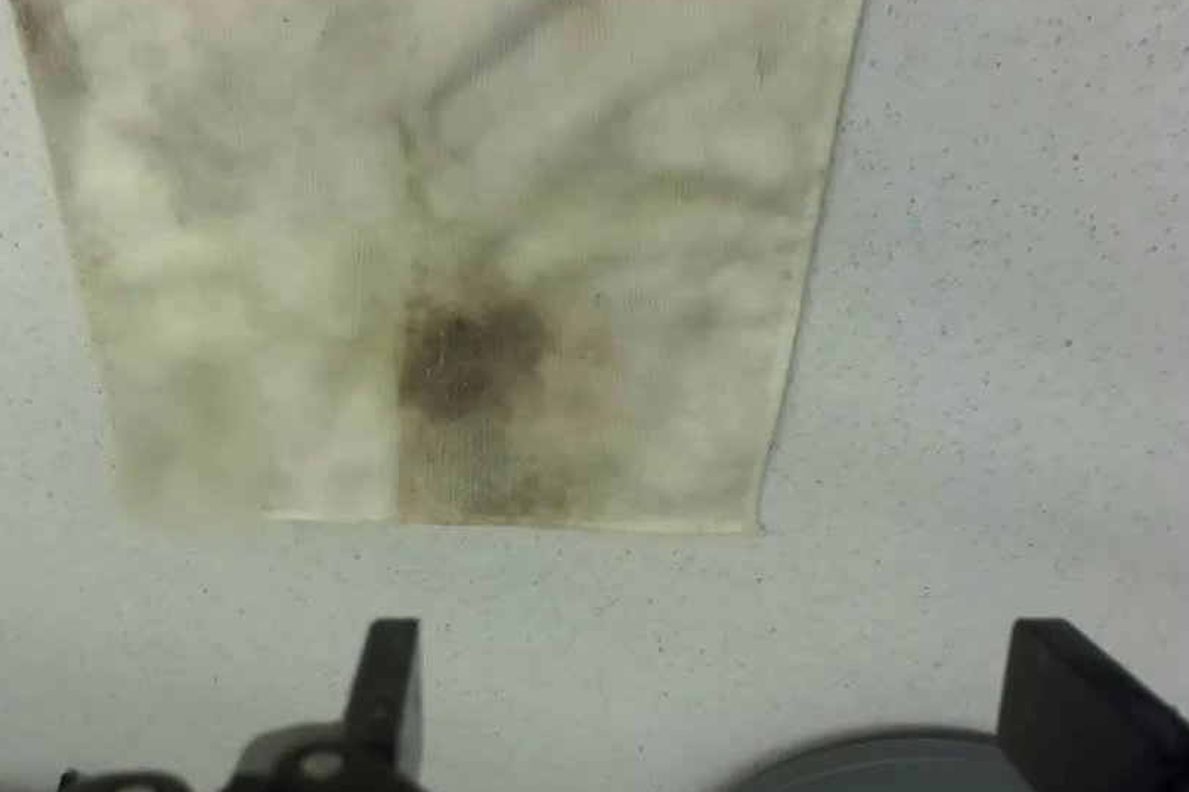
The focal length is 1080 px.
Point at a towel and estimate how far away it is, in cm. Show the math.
Location: (464, 232)
Endpoints: (70, 257), (811, 257)
Apparent span = 811 − 70 = 741 px
Physical span ≈ 29.5 cm
Depth = focal length × physical span ÷ apparent span = 1080 × 29.5 ÷ 741 = 43.0 cm
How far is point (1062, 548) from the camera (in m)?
0.50
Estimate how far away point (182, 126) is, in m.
0.41
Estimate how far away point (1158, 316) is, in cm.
42.2
